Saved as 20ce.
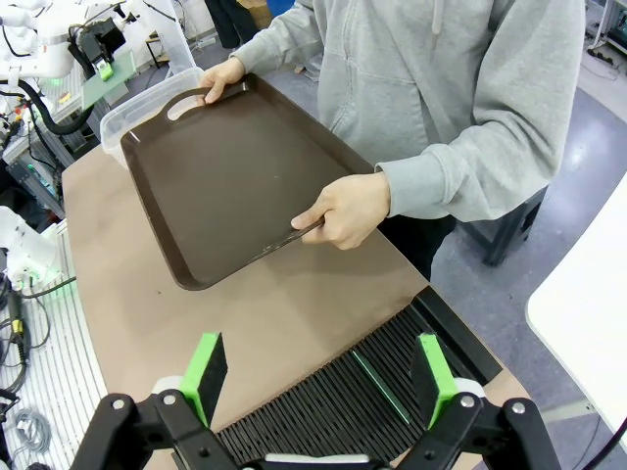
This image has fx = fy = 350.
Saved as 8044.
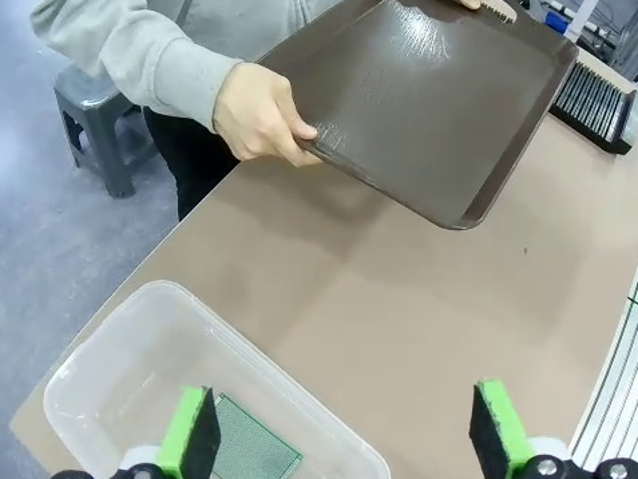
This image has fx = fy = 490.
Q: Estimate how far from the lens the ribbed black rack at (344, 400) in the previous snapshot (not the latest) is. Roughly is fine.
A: Roughly 48 centimetres.
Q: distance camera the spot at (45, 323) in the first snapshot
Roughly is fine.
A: Roughly 78 centimetres.
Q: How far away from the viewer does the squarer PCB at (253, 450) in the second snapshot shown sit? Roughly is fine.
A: Roughly 51 centimetres.
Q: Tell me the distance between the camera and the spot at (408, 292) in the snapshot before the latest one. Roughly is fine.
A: Roughly 57 centimetres.
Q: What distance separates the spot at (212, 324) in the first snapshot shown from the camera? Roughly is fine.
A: Roughly 59 centimetres.
